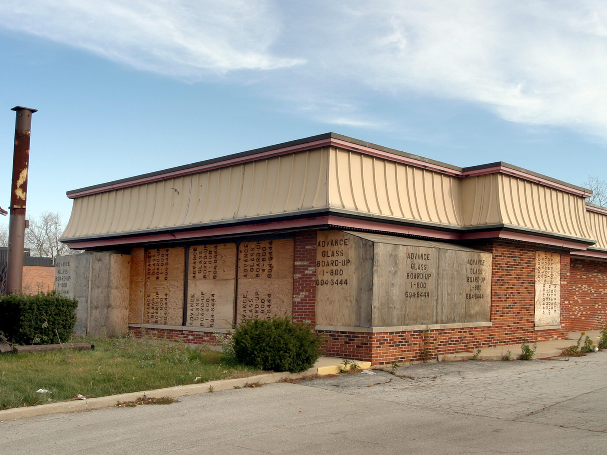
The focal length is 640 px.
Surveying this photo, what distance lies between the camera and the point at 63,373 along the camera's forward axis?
10407 mm

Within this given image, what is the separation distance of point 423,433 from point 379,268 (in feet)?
18.9

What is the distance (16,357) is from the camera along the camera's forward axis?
12102 mm

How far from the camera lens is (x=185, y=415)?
8.54m

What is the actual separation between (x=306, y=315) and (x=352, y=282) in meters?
1.42

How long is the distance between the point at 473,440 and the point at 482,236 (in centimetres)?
945

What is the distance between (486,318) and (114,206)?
37.0ft

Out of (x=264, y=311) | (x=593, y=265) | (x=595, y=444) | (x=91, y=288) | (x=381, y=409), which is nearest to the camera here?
(x=595, y=444)

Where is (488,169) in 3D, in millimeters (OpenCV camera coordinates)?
(4619, -1445, 16133)

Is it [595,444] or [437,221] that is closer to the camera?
[595,444]

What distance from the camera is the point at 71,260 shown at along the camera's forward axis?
1933cm

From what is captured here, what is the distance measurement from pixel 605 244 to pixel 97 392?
20624 millimetres

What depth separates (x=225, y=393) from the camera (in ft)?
33.5

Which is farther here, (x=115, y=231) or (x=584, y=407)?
(x=115, y=231)

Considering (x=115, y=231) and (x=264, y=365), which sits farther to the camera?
(x=115, y=231)

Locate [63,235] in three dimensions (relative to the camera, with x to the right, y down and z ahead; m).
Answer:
(-7.91, 0.26, 20.66)

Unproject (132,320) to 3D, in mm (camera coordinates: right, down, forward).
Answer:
(-5118, 2785, 18805)

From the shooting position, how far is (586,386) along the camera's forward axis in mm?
11306

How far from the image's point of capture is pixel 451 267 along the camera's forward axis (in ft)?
49.4

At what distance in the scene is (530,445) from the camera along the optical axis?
23.3ft

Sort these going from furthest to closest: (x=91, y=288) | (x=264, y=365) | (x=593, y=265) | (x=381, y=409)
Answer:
(x=593, y=265)
(x=91, y=288)
(x=264, y=365)
(x=381, y=409)

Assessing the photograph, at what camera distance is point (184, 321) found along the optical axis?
17.2 m

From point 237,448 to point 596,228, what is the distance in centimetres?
2053
